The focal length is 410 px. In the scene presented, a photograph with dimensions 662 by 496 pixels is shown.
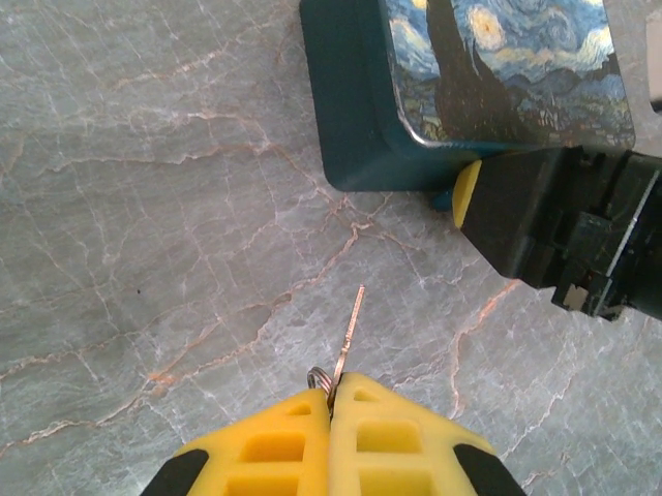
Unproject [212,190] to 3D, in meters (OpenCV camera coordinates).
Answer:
(-0.055, -0.028, 0.197)

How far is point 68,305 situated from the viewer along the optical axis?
0.536 feet

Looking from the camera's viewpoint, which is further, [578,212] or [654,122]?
[654,122]

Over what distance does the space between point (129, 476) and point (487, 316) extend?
0.21 metres

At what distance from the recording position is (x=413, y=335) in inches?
9.23

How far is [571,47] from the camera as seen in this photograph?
220mm

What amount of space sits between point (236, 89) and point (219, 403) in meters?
0.16

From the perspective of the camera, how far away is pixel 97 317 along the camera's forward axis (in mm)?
167

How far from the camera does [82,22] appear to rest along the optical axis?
18.4 cm

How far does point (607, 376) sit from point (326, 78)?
0.30 metres

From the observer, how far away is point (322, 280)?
215 millimetres

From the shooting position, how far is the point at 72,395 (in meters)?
0.16

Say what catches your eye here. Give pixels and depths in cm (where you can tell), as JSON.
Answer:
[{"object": "key", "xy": [353, 322]}, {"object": "tin", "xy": [498, 62], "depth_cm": 19.0}]

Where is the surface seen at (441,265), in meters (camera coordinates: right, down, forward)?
(0.071, 0.010, 0.252)

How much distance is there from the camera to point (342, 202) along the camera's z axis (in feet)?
0.75

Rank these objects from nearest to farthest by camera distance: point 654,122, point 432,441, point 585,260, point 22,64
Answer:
point 432,441 → point 585,260 → point 22,64 → point 654,122

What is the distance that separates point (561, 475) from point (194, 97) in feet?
1.06

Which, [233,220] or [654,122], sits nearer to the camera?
[233,220]
